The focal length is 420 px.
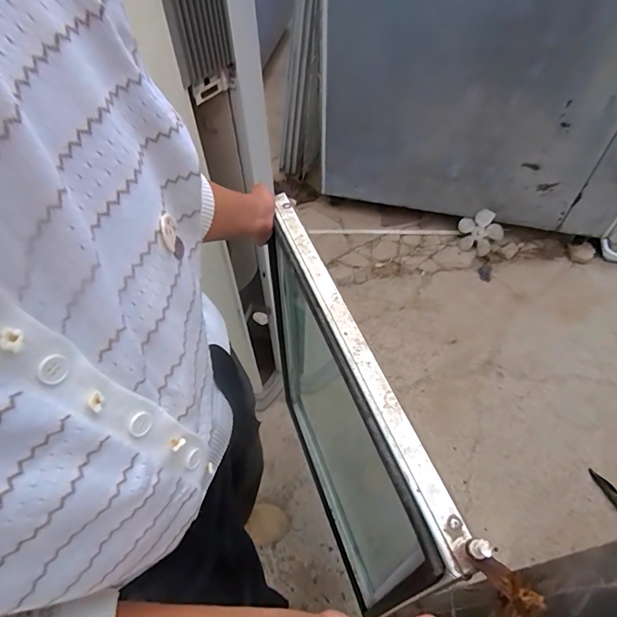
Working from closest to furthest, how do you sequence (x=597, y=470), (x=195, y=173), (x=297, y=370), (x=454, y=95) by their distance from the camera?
(x=195, y=173)
(x=297, y=370)
(x=597, y=470)
(x=454, y=95)

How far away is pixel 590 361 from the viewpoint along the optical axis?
1455 millimetres

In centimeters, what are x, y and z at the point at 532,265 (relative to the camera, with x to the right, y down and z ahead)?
(95.8, -18.3, 176.5)

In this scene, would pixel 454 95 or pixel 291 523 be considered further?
pixel 454 95

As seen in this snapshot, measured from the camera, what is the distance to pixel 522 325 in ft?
5.131

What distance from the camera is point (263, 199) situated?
653 millimetres

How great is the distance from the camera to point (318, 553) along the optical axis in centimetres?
108.7

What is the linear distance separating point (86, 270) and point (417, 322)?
56.75 inches

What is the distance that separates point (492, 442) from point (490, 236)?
2.787 feet

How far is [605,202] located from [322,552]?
1.561 meters

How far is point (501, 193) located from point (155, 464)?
1.720m

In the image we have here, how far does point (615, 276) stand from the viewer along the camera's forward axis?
1.696 m

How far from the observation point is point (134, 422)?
0.814 feet

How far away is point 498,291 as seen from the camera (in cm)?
166.2

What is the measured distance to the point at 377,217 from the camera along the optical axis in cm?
189.4

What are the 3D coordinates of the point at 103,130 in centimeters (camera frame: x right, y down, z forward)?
(-10.4, -9.0, 21.7)

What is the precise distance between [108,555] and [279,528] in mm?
945

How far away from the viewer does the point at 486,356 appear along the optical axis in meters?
1.459

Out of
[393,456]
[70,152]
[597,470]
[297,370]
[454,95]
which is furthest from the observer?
[454,95]

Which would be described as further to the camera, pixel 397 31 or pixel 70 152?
pixel 397 31

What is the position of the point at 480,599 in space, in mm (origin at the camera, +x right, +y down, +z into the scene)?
(166, 280, 388)

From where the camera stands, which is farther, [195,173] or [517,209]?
[517,209]

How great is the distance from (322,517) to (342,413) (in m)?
0.305
